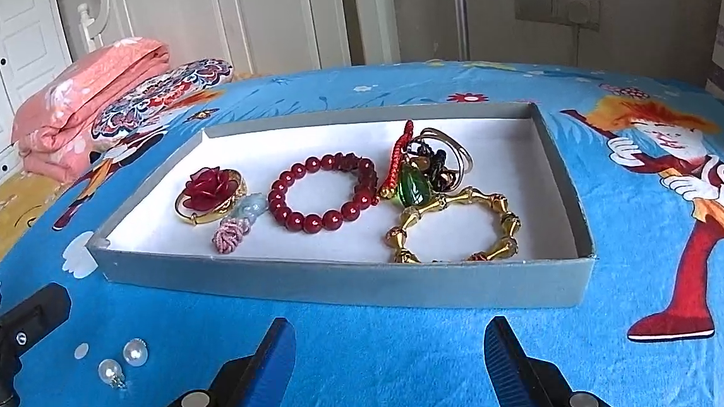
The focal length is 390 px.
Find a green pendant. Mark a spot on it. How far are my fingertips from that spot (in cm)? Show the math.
Where the fingertips would meet: at (393, 338), depth ≈ 12.9 cm
Green pendant: at (413, 188), depth ≈ 22.9 cm
Ahead = object depth - fingertip depth = 22.9 - 12.9 = 10.0 cm
Right of the fingertips ≈ 1.3 cm
Down from the fingertips ≈ -6.2 cm
Distance = √(ahead² + right² + down²) = √(10.0² + 1.3² + (-6.2)²) = 11.8 cm
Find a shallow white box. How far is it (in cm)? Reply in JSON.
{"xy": [529, 276], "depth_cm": 15.3}
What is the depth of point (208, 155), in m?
0.319
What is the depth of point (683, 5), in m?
0.496
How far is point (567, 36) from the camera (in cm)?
65.9
